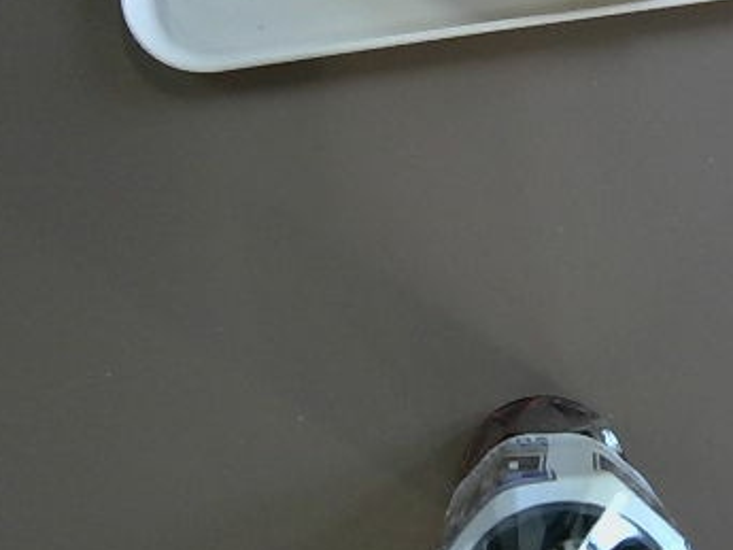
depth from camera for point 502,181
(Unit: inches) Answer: roughly 15.5 inches
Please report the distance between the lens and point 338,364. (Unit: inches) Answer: roughly 15.9 inches
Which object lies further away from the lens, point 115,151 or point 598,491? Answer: point 115,151
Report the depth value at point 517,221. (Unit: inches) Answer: roughly 15.5 inches
